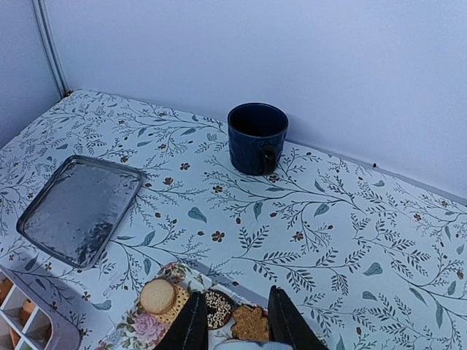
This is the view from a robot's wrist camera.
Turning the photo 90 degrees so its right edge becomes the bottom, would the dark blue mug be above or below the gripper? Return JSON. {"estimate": "below"}
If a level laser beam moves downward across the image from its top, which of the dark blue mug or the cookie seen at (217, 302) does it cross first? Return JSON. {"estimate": "the dark blue mug"}
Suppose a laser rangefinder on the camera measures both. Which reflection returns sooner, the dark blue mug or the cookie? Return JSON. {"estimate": "the cookie"}
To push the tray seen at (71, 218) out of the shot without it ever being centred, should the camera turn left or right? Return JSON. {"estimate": "right"}
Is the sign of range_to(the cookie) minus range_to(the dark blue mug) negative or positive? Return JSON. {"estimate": "negative"}
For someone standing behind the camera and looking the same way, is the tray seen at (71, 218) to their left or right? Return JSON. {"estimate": "left"}
